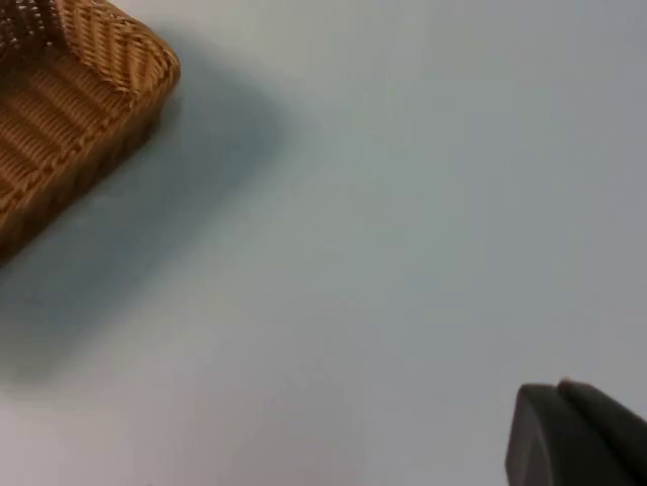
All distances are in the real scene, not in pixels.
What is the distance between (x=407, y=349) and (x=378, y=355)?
0.070ft

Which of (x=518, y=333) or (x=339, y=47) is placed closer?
(x=518, y=333)

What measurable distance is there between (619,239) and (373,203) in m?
0.188

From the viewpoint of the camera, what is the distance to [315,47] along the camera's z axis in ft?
1.841

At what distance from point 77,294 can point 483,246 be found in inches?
11.97

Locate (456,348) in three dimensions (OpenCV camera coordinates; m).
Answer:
(0.094, 0.062, 0.434)

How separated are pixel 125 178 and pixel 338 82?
0.654ft

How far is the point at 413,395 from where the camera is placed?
0.419 m

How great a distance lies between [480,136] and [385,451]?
271 mm

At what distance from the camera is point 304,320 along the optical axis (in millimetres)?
443

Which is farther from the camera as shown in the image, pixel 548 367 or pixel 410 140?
pixel 410 140

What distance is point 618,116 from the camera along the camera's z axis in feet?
1.726

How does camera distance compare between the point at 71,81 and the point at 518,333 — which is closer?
the point at 518,333

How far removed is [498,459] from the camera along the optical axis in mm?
401

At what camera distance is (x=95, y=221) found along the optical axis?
1.571 feet

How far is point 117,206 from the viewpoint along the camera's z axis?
0.485 m

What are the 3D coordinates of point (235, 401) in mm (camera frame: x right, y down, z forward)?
(-59, 95, 418)

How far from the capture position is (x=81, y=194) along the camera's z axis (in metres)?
0.480

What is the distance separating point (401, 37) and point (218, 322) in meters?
0.314

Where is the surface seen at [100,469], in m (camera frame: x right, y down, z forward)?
(-0.142, 0.134, 0.399)

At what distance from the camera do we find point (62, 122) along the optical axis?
0.517 meters
